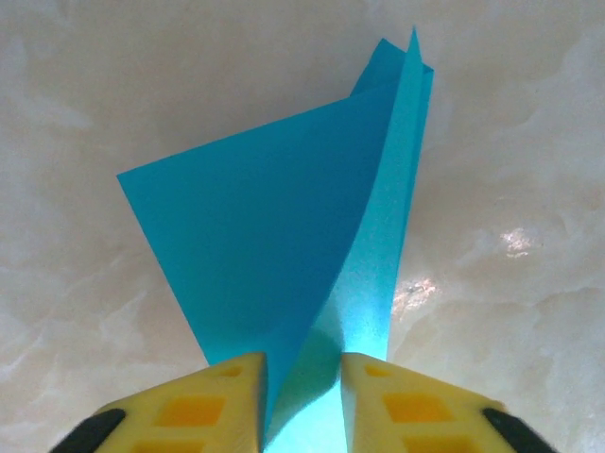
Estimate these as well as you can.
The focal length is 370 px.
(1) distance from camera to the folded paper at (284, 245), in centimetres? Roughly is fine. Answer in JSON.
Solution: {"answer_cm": 10}
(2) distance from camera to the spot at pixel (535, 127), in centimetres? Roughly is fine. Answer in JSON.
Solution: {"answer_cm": 10}
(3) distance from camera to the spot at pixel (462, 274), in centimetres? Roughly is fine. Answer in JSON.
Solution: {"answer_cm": 11}
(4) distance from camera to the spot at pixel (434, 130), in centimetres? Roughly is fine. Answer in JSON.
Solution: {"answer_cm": 10}
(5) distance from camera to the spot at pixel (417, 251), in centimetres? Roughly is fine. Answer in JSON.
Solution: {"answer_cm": 11}
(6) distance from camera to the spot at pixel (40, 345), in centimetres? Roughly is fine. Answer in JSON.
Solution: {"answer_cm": 12}
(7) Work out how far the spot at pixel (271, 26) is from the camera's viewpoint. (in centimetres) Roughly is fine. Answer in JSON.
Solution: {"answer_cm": 9}
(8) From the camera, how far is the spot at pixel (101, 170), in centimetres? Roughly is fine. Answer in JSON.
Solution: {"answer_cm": 10}
